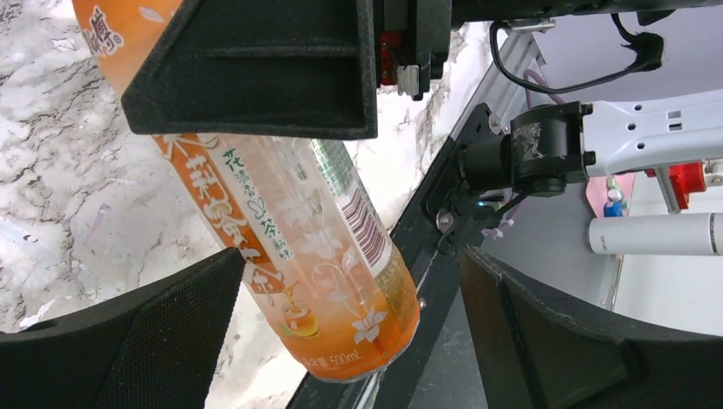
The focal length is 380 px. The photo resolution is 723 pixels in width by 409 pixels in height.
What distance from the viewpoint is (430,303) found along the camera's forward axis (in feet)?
1.349

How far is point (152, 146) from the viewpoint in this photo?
0.252m

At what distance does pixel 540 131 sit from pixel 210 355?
356 mm

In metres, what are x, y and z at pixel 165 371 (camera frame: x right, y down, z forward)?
(-0.049, 0.042, 0.093)

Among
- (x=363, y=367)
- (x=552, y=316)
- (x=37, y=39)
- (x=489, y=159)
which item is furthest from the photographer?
(x=489, y=159)

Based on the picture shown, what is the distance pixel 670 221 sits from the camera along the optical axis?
0.627 meters

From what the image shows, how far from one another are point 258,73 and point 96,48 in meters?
0.054

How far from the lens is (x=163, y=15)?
108 mm

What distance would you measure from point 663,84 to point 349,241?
0.661 metres

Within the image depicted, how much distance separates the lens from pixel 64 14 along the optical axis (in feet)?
0.749

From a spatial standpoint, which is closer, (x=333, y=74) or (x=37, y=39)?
(x=333, y=74)

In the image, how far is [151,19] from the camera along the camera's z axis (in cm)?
10.9

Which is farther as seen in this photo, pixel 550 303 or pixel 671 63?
pixel 671 63

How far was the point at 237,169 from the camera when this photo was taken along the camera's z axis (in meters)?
0.129

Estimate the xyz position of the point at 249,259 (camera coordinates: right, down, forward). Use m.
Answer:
(-0.043, 0.021, 0.147)

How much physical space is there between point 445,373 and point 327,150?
37.0 cm

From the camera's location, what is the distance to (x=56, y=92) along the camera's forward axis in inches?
8.76

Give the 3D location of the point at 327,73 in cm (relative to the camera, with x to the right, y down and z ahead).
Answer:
(-1.0, -3.7, 10.8)

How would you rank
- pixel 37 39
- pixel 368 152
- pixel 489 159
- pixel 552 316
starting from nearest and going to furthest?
pixel 552 316, pixel 37 39, pixel 368 152, pixel 489 159

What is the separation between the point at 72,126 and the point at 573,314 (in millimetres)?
271

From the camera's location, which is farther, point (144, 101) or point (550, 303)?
point (144, 101)

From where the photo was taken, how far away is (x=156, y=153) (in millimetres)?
253

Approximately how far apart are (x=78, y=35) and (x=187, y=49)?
0.605ft
